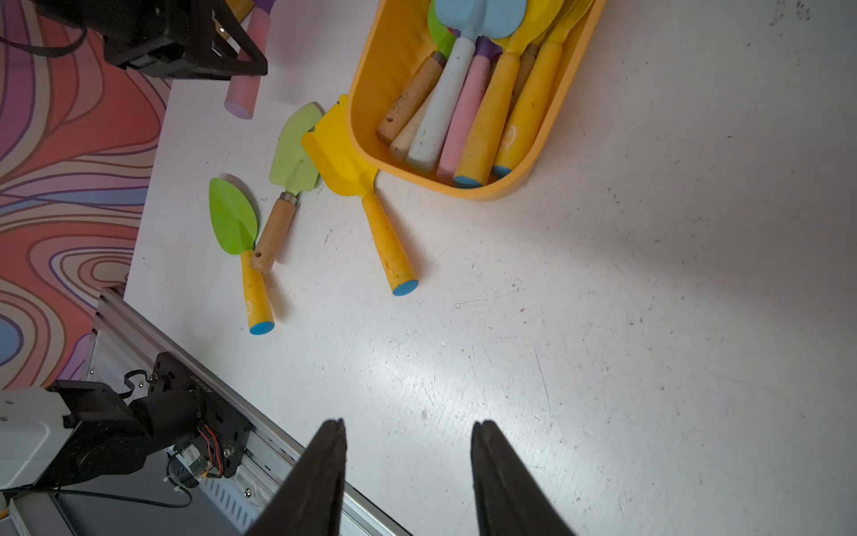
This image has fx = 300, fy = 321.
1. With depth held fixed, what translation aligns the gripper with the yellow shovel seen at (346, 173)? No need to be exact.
77 millimeters to the left and 26 millimeters up.
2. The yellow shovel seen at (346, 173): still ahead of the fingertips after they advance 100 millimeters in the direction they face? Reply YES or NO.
YES.
